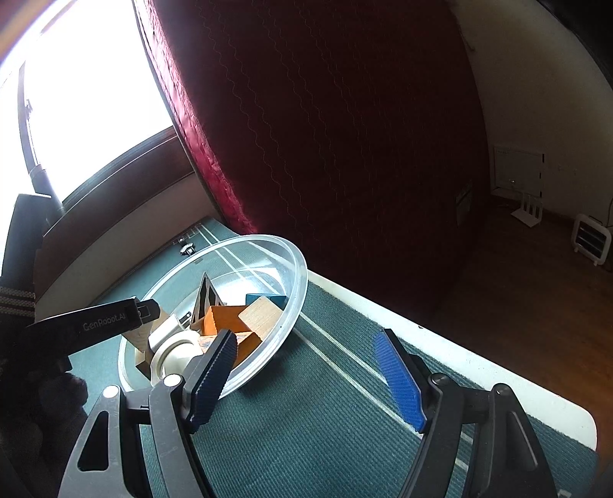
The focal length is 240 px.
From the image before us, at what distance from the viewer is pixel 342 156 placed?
1.350ft

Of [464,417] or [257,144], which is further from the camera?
[257,144]

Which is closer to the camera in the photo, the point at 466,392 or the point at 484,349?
the point at 466,392

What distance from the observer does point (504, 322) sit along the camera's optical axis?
689 millimetres

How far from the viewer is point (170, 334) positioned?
20.4cm

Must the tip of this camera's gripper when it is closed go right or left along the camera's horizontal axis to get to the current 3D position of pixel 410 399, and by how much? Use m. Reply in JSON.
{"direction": "right", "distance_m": 0.036}

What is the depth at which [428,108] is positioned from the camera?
1.774 feet

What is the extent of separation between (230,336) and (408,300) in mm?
699

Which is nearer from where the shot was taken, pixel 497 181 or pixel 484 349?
pixel 484 349

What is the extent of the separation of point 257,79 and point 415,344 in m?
0.418

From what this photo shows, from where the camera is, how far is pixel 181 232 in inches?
21.63

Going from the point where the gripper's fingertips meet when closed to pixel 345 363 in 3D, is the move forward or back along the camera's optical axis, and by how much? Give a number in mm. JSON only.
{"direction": "forward", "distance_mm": 31}

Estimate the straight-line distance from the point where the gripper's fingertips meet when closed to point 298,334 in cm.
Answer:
6.9

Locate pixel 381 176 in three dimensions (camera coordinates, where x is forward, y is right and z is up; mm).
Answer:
(483, 162, 210)

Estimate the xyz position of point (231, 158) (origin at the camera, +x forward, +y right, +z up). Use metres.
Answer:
(0.327, -0.120, 0.175)

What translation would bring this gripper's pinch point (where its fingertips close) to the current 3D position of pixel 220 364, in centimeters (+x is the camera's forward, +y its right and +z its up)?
(-3.9, -3.9, -0.4)

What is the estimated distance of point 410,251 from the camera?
0.632m

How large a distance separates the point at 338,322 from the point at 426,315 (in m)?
0.776

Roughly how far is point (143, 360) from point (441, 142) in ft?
3.016

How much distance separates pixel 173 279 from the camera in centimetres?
28.8

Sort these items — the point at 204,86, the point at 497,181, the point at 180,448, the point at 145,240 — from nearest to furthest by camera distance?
the point at 180,448 < the point at 204,86 < the point at 145,240 < the point at 497,181

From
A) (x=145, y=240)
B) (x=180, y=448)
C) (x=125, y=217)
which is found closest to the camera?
(x=180, y=448)

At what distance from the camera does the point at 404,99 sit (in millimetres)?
465

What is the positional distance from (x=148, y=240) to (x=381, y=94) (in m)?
0.673

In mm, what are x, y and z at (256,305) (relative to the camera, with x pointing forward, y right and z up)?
(200, -45, -31)

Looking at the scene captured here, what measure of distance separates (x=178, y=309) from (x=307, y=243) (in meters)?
0.254

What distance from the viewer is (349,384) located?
146 mm
